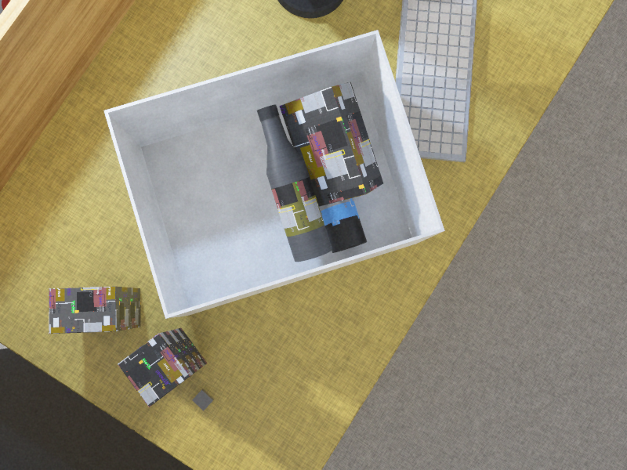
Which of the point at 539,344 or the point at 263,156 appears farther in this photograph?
the point at 539,344

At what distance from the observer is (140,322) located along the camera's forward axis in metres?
1.158

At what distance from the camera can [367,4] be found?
4.016 feet

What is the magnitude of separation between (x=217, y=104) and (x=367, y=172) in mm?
258

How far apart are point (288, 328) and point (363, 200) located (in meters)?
0.249

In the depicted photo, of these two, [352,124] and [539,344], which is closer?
[352,124]

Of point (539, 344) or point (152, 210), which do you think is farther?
point (539, 344)

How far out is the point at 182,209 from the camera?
1176 millimetres

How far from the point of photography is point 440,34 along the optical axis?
1206 mm

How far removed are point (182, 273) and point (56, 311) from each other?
0.231m

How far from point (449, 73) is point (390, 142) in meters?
0.189

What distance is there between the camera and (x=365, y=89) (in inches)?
46.69

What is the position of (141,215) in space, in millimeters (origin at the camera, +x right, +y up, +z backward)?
(-241, 27, -979)

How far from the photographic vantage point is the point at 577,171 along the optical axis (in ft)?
7.048

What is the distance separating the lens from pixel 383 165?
3.920 ft

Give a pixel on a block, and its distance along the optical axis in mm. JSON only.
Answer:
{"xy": [203, 399], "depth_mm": 1135}

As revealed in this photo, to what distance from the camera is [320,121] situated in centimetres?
102.3

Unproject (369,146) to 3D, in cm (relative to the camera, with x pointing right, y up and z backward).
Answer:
(8.5, 13.5, -106.1)

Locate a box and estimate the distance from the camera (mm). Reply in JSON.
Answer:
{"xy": [94, 309], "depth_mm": 995}
